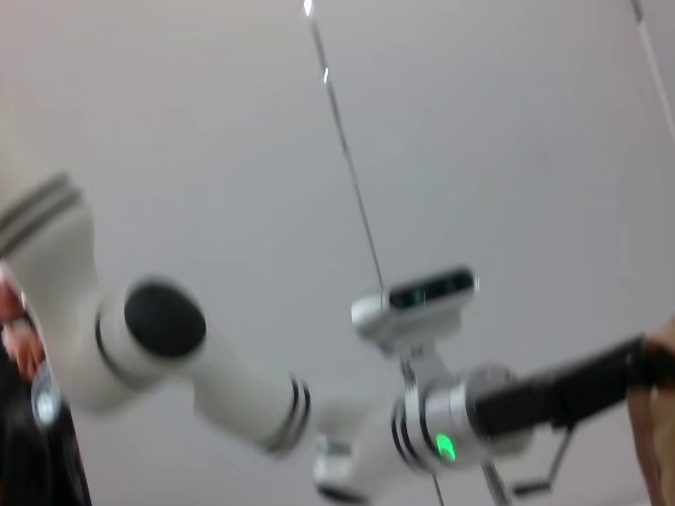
depth reading for the point at column 311, row 52 (inches) = 35.2
the point at column 240, row 502 z-depth (inches) = 33.1
the point at column 547, row 176 distance from lens (inches) = 35.5
the point at column 226, row 137 depth (from camera) (inches) = 34.7
the point at column 662, row 411–the point at column 547, row 176 distance (inches) = 25.3
farther from camera (the point at column 662, row 411 vs the point at column 420, row 59) = point at column 420, row 59
the point at column 507, row 91 z distance from camera (inches) = 35.7
line length the point at column 240, row 502 to the point at column 507, row 91 (inches) = 23.1
